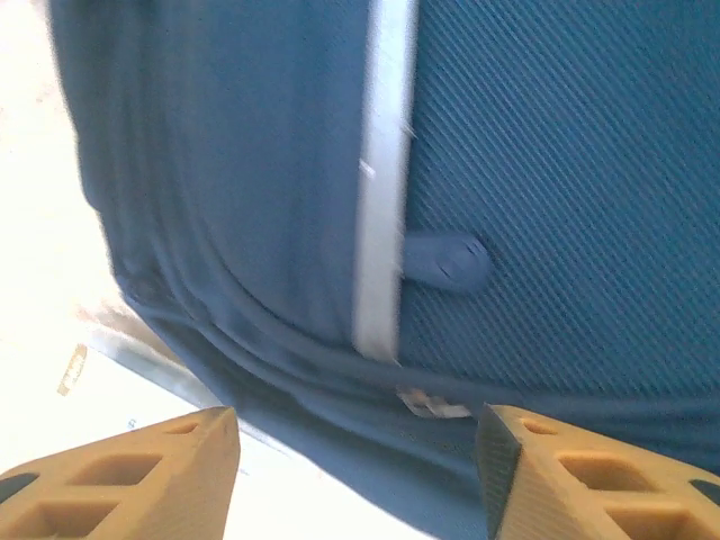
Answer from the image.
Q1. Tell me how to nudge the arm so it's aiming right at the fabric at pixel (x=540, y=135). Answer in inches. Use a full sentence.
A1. Relative to where the gripper currently aims, the fabric at pixel (x=540, y=135) lies 1.6in right and 2.1in up.

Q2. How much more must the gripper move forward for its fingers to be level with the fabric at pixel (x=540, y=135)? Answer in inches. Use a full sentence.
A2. Counting only the direction the gripper points, the fabric at pixel (x=540, y=135) is ahead of the jaw tips by 1.5in.

